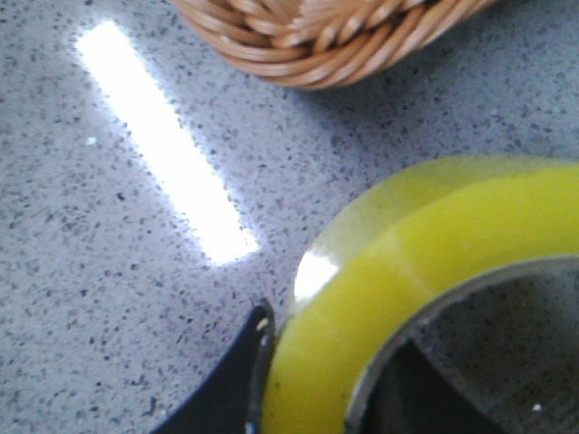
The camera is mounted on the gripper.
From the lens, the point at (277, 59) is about 4.2 in away.
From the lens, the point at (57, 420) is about 7.3 in away.
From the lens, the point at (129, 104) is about 7.0 in away.
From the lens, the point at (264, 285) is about 7.0 in away.
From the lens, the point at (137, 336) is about 7.2 in away.
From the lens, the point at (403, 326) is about 2.9 in away.
